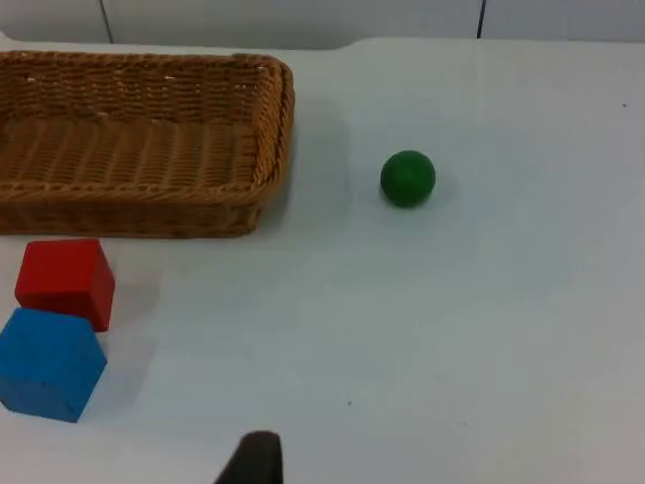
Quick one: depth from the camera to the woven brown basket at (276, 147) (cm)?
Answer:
52.4 centimetres.
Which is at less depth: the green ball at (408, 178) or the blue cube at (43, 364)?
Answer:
The blue cube.
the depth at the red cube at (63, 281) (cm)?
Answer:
45.9 centimetres.
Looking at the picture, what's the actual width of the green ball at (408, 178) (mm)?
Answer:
44 millimetres.
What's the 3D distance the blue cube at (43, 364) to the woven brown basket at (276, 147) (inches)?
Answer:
9.1 inches.
